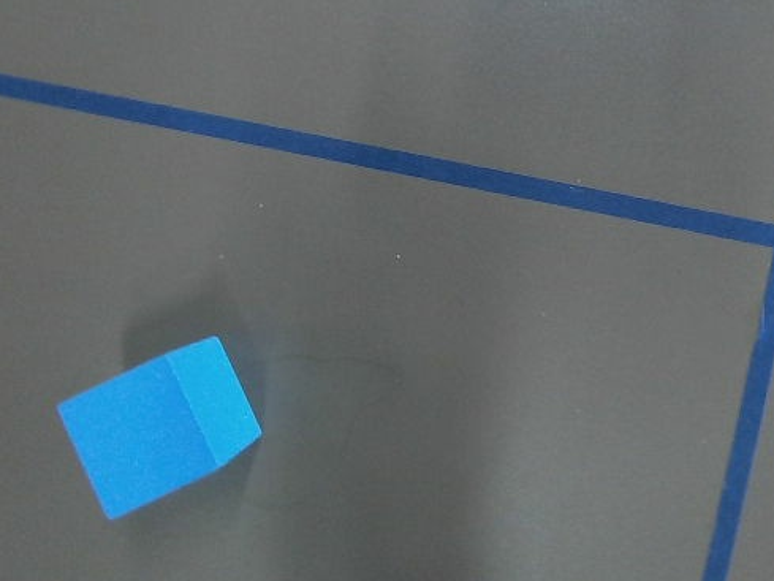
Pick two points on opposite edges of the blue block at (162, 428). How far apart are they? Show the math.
Actual size ~ 4.9 cm
Opposite edges: (134, 367), (188, 482)
Size in pixels = sqrt((188 - 134)**2 + (482 - 367)**2) = 127 px
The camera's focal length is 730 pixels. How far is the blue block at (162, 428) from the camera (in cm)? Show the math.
Distance = focal length * actual size / size in pixels = 730 * 4.9 / 127 = 28.2 cm
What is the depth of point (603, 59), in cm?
33.6
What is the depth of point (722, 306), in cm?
33.6
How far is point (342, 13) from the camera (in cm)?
33.7
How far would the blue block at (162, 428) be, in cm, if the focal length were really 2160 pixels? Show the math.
Distance = focal length * actual size / size in pixels = 2160 * 4.9 / 127 = 83.3 cm
